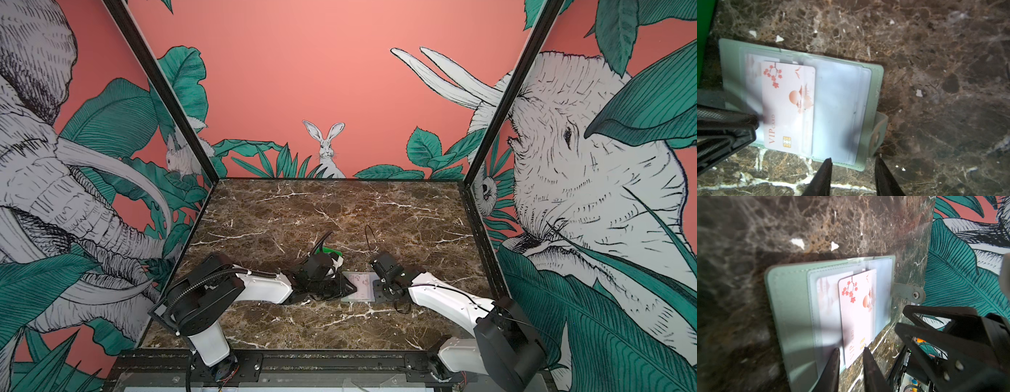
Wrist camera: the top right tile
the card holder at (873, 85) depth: 4.1 in
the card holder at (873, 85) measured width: 4.0 in
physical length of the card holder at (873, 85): 6.9 in
